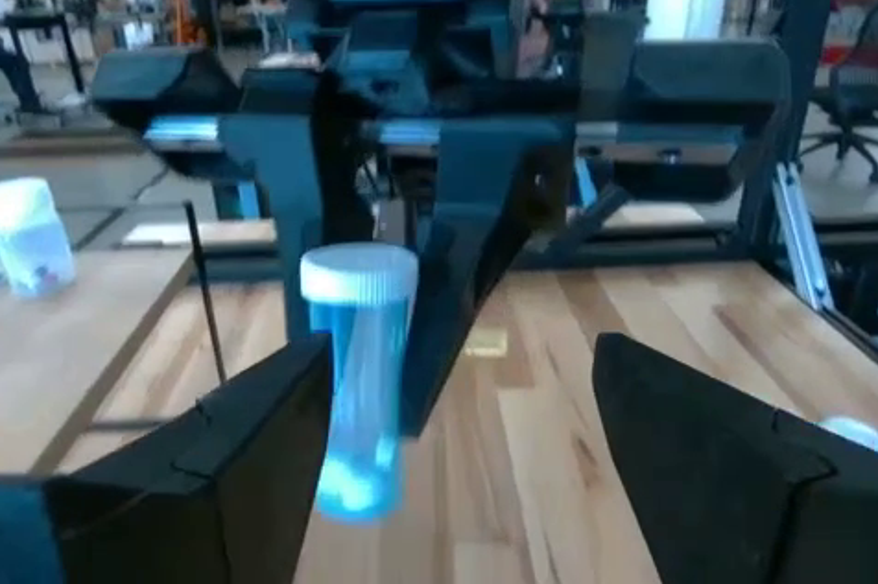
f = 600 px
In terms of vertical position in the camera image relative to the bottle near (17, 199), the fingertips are further down.
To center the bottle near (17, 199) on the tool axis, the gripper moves 23.8 centimetres to the left and 2.8 centimetres down.
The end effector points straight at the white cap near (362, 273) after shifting 2.3 centimetres to the left and 0.6 centimetres up.
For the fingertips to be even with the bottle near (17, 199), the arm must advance 22.8 centimetres.
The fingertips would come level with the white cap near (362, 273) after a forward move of 2.9 centimetres.
